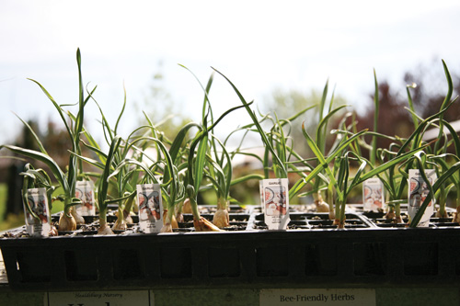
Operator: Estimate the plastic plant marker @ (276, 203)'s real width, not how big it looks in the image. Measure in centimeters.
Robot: 2.9
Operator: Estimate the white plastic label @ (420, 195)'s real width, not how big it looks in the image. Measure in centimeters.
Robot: 3.1
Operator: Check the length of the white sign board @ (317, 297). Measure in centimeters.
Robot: 13.5
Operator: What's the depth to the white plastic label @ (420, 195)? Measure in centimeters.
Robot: 73.4
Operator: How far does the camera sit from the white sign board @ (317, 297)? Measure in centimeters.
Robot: 72.7
